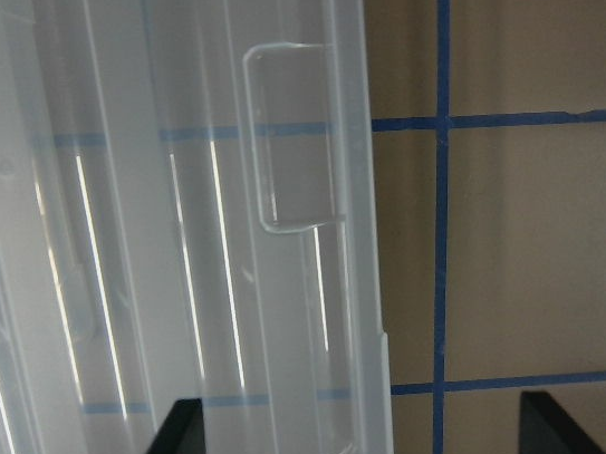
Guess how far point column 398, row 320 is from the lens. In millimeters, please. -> 461 mm.
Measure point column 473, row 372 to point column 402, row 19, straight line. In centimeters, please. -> 31.4 cm.
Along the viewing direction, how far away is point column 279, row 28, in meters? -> 0.402 m.
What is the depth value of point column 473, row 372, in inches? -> 18.6 in.
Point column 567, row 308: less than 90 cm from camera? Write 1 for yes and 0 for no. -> 1
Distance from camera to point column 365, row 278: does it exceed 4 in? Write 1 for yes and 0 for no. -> 1
